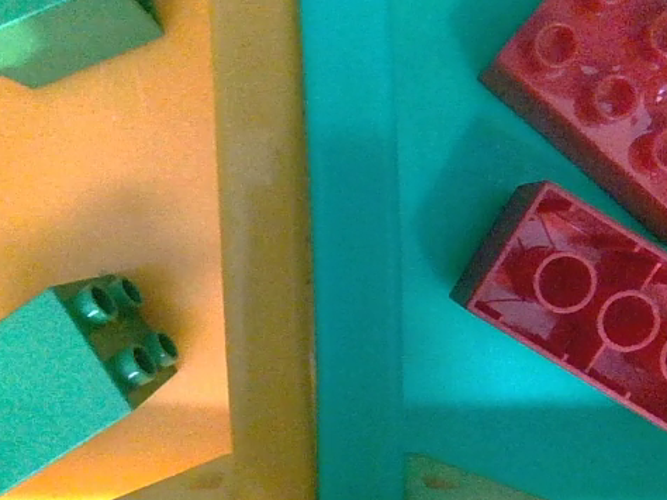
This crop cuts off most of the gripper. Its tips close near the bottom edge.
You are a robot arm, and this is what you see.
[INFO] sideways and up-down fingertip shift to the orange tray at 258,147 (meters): left by 0.008, then up by 0.058
